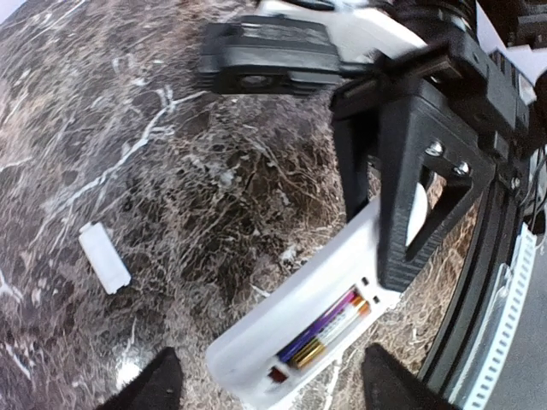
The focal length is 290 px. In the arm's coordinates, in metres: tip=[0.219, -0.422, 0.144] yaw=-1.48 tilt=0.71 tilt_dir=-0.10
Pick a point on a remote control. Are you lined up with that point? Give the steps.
Remote control: at (282, 329)
Where the gripper would land if it went straight down: (266, 352)
Error right in the image ≈ 0.007 m
Error up in the image ≈ 0.009 m
Image right, in the arm's axes = (cos(yaw), sin(yaw)) = (cos(-1.48), sin(-1.48)) = (0.091, -0.996)
Image up, in the arm's axes = (-sin(yaw), cos(yaw)) = (0.996, 0.091)
Move = error right * image right + error up * image up = 0.007 * (0.091, -0.996) + 0.009 * (0.996, 0.091) = (0.010, -0.006) m
Target = tip + move = (0.219, -0.422) + (0.010, -0.006) = (0.229, -0.428) m
Distance to move = sqrt(0.010^2 + (-0.006)^2) = 0.012 m
Lined up (within 0.02 m)? 0.012 < 0.02, so yes
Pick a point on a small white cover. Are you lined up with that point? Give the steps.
Small white cover: at (104, 256)
Where the gripper would land if it went straight down: (266, 352)
Error right in the image ≈ -0.115 m
Error up in the image ≈ 0.048 m
Image right, in the arm's axes = (cos(yaw), sin(yaw)) = (cos(-1.48), sin(-1.48)) = (0.091, -0.996)
Image up, in the arm's axes = (-sin(yaw), cos(yaw)) = (0.996, 0.091)
Move = error right * image right + error up * image up = -0.115 * (0.091, -0.996) + 0.048 * (0.996, 0.091) = (0.037, 0.119) m
Target = tip + move = (0.219, -0.422) + (0.037, 0.119) = (0.256, -0.303) m
Distance to move = sqrt(0.037^2 + 0.119^2) = 0.125 m
Lined up (within 0.02 m)? 0.125 >= 0.02, so no
